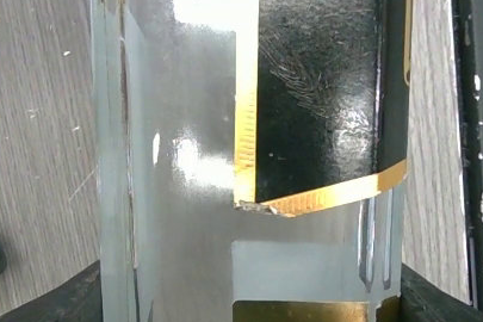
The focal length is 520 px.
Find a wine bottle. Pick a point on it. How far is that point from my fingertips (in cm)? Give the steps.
Where the fingertips would meet: pixel (249, 259), depth ≈ 14.9 cm
Wine bottle: pixel (249, 0), depth ≈ 9.3 cm
Ahead = object depth − fingertip depth = 9.3 − 14.9 = -5.6 cm
Right of the fingertips ≈ 0.1 cm
Down from the fingertips ≈ -5.4 cm
Total distance = √(ahead² + right² + down²) = √((-5.6)² + 0.1² + (-5.4)²) = 7.8 cm
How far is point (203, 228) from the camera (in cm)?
9.9
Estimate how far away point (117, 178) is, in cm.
10.1
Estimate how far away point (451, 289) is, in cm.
23.9
